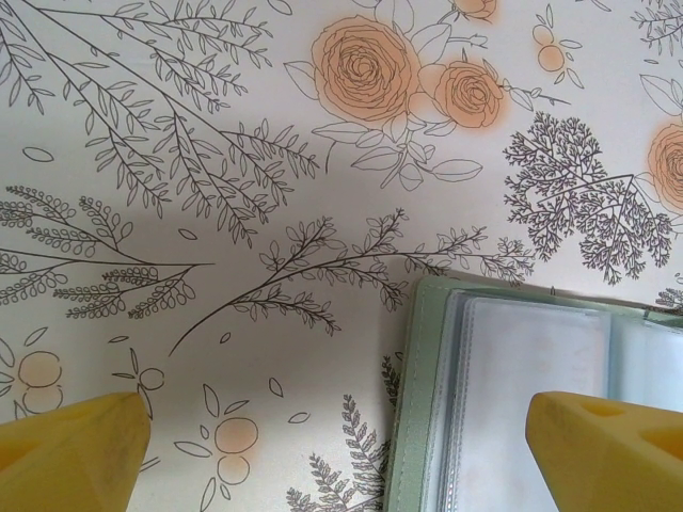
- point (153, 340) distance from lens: 12.3 cm
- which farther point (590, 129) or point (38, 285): point (590, 129)
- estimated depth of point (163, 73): 13.0 cm
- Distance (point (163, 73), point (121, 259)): 6.0 cm
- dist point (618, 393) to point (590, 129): 10.4 cm
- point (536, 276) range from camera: 15.7 cm
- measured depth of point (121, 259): 12.3 cm
